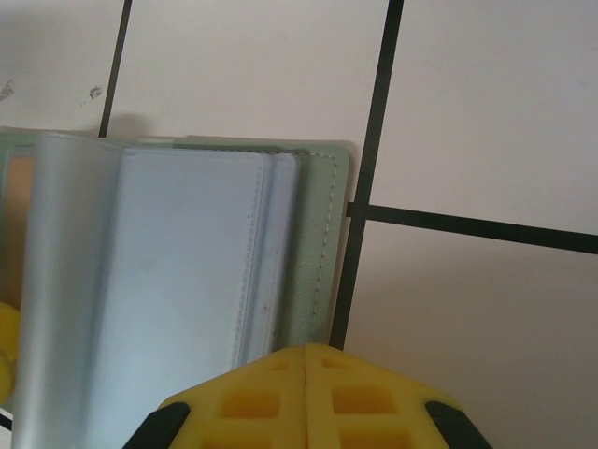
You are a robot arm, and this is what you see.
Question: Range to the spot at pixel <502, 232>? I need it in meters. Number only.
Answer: 0.083

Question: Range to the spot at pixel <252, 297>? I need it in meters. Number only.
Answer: 0.095

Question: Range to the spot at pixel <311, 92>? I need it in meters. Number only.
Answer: 0.103

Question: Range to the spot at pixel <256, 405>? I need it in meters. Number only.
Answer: 0.072

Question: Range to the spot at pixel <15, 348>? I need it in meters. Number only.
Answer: 0.123

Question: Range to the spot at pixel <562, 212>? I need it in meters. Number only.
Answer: 0.079

